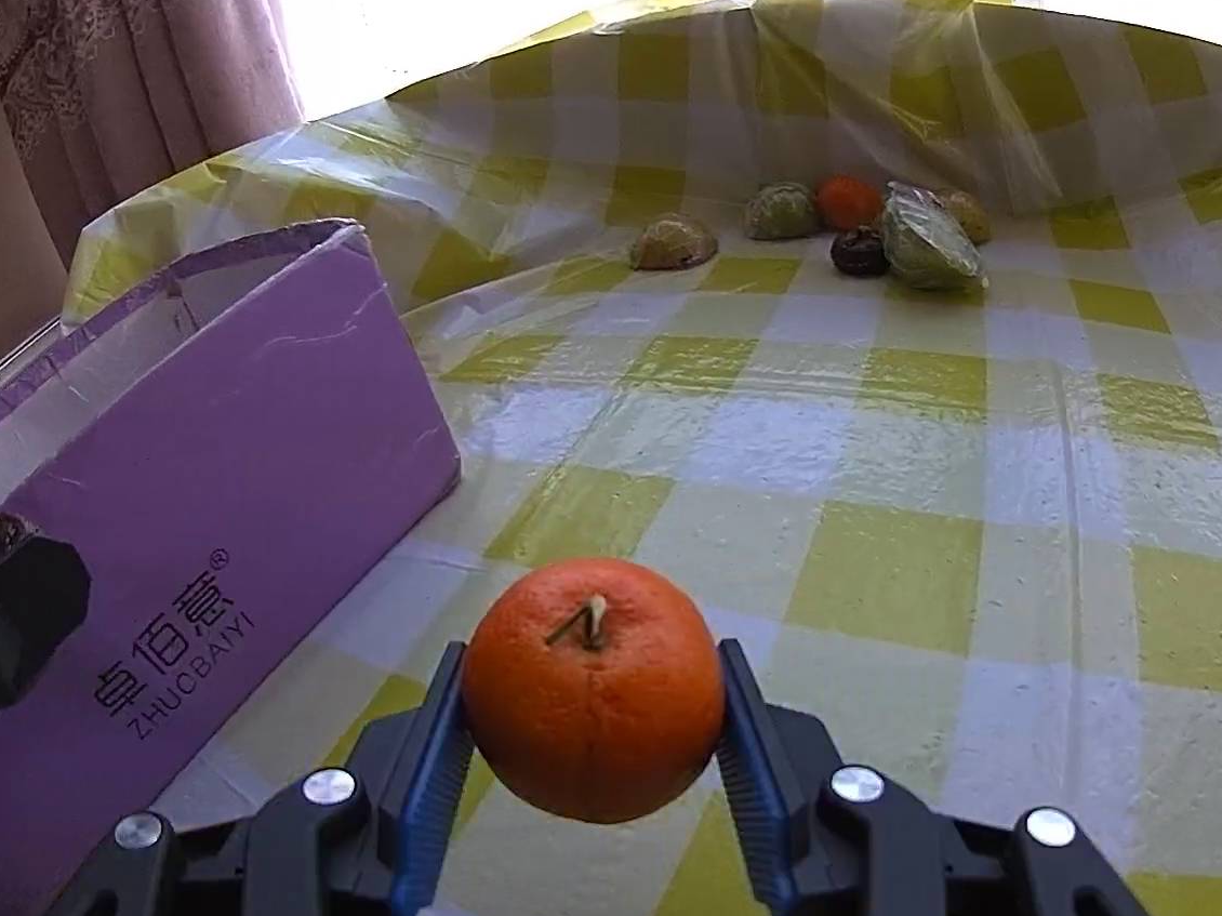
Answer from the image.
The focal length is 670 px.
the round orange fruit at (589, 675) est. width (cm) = 4
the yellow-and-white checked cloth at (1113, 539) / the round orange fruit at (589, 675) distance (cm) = 19
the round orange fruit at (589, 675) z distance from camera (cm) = 9
